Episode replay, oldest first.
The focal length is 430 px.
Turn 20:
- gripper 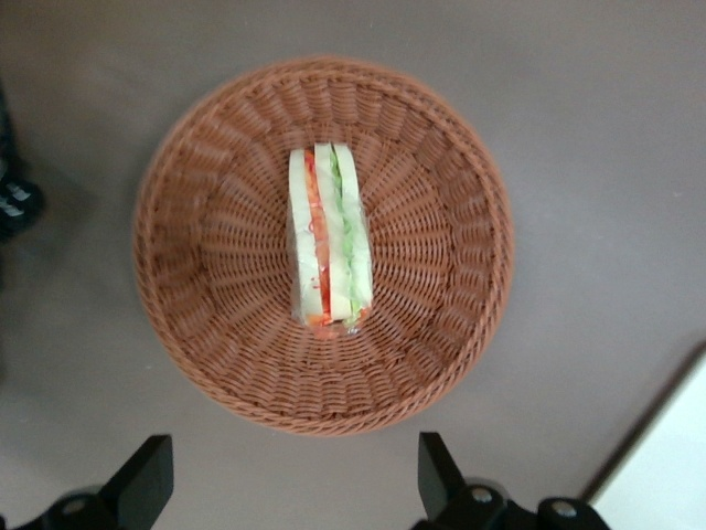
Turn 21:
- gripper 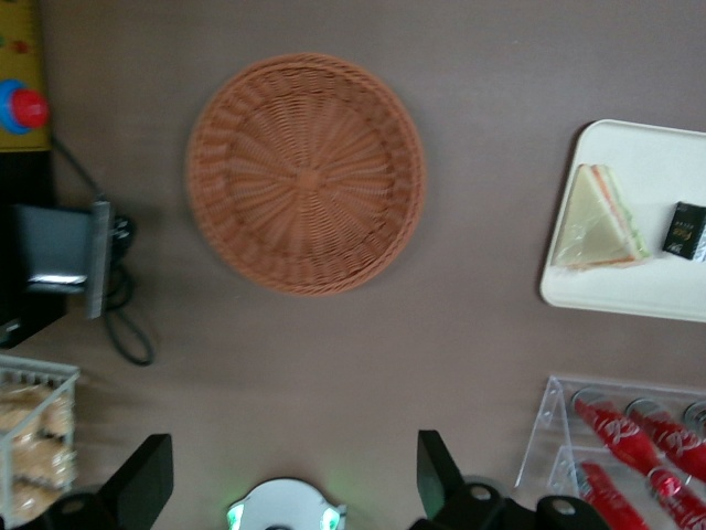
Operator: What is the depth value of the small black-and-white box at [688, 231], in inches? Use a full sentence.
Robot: The distance from the camera to the small black-and-white box at [688, 231] is 22.7 in.
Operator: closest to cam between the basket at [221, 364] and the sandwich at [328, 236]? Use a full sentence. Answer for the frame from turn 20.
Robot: Weighing the basket at [221, 364] against the sandwich at [328, 236] for camera distance, the nearer is the sandwich.
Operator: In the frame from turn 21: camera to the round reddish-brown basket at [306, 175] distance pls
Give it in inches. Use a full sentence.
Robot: The round reddish-brown basket at [306, 175] appears at a camera distance of 22.3 in.
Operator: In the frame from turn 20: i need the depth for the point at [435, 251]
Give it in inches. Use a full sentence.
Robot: The distance between the lens and the point at [435, 251] is 14.4 in.
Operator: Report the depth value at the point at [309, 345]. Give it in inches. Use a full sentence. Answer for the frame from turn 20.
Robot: The depth at the point at [309, 345] is 15.1 in.
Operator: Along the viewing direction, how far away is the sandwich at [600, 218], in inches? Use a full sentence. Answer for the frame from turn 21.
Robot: The sandwich at [600, 218] lies at roughly 23.7 in from the camera.
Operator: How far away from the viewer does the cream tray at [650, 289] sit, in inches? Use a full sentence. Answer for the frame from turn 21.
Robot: The cream tray at [650, 289] sits 25.2 in from the camera.
